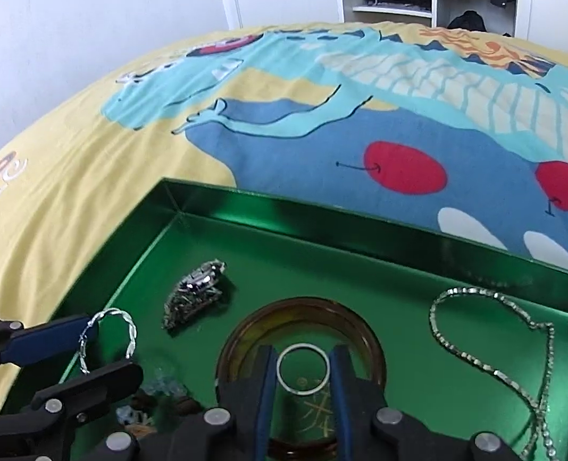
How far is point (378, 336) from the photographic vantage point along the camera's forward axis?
146 millimetres

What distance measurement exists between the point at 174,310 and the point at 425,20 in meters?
1.473

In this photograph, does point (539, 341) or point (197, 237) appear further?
point (197, 237)

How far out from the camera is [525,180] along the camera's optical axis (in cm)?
19.3

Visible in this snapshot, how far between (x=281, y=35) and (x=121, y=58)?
1.447 m

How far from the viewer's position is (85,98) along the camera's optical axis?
2.100 ft

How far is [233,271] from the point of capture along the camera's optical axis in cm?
18.9

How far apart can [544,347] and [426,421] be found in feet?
0.253

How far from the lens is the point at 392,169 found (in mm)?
225

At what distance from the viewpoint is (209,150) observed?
286 mm

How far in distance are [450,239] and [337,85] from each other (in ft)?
0.911

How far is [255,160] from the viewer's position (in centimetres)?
26.4

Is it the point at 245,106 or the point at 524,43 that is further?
the point at 524,43

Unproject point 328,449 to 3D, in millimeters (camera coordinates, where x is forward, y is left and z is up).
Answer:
(107, -17, -86)

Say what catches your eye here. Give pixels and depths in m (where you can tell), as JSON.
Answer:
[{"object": "green tray", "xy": [414, 250], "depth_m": 0.158}, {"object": "amber bangle", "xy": [361, 335]}, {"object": "thin ring", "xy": [303, 368]}]

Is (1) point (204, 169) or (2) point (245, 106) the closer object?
(1) point (204, 169)

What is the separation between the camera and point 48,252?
240mm

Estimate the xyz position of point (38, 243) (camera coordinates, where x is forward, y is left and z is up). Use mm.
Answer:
(254, 241, -5)
